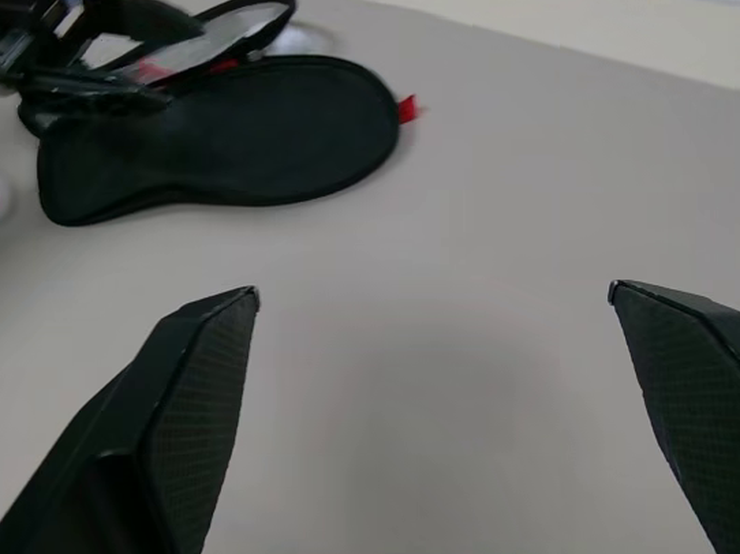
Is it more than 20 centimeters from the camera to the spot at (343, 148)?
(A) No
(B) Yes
B
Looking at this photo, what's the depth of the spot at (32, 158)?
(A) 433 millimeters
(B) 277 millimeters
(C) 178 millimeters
A
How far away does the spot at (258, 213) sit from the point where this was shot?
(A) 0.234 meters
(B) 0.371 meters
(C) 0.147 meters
B
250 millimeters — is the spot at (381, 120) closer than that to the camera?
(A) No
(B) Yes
A
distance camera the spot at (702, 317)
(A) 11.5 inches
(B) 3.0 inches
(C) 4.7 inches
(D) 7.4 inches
B
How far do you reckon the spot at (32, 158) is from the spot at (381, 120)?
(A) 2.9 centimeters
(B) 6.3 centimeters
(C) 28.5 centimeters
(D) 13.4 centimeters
C
